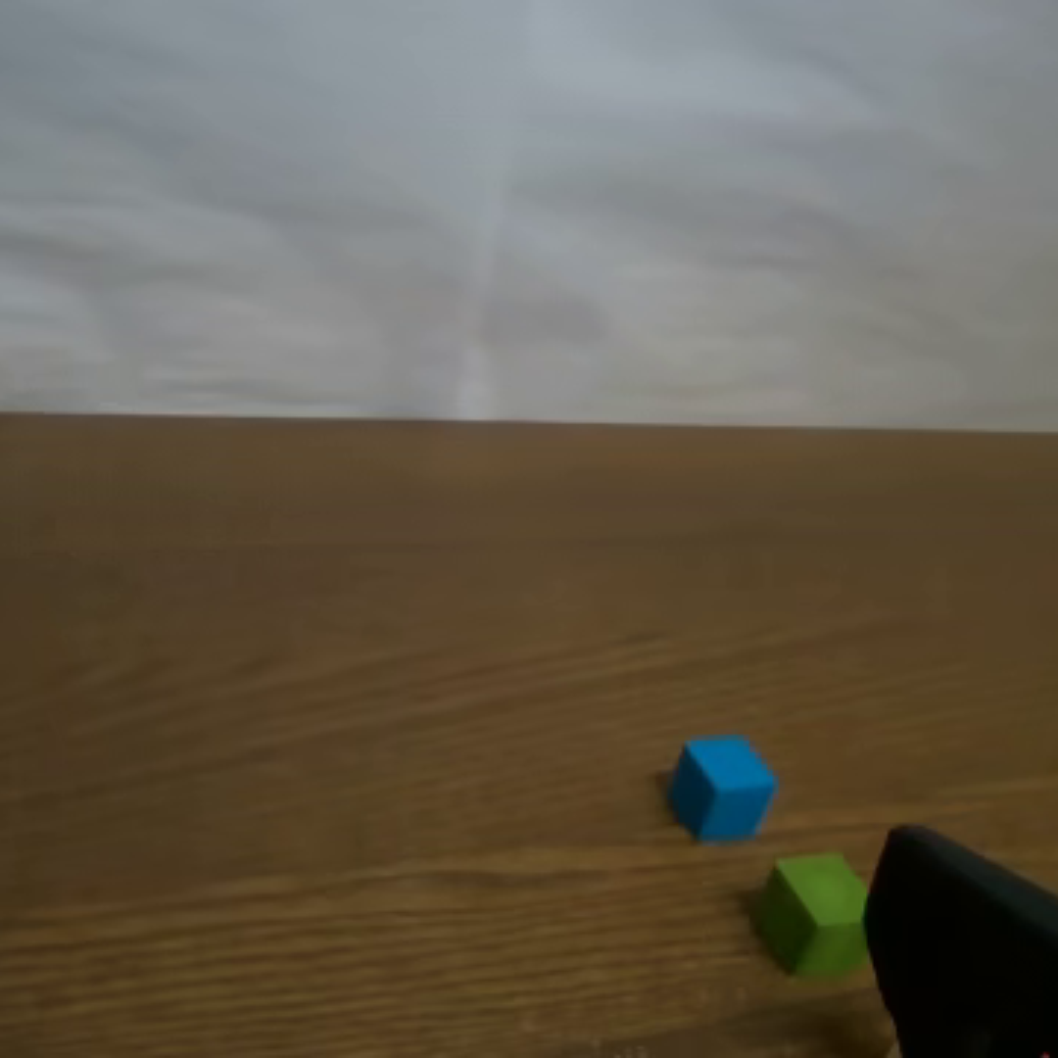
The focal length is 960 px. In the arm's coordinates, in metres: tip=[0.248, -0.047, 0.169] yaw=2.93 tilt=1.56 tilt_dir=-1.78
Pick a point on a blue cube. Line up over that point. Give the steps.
Blue cube: pixel (721, 786)
Spot straight below the gripper: below the picture
Gap right in the picture ≈ 0.126 m
Gap up in the picture ≈ 0.205 m
Picture right, in the arm's axes = (cos(yaw), sin(yaw)) = (cos(2.93), sin(2.93)) = (-0.978, 0.210)
Picture up, in the arm's axes = (-sin(yaw), cos(yaw)) = (-0.210, -0.978)
Move = gap right * picture right + gap up * picture up = 0.126 * (-0.978, 0.210) + 0.205 * (-0.210, -0.978) = (-0.166, -0.174) m
Target = tip + move = (0.248, -0.047) + (-0.166, -0.174) = (0.082, -0.221) m
Length of the move = sqrt((-0.166)^2 + (-0.174)^2) = 0.240 m
Lined up to begin with (within 0.02 m)? 0.240 >= 0.02, so no
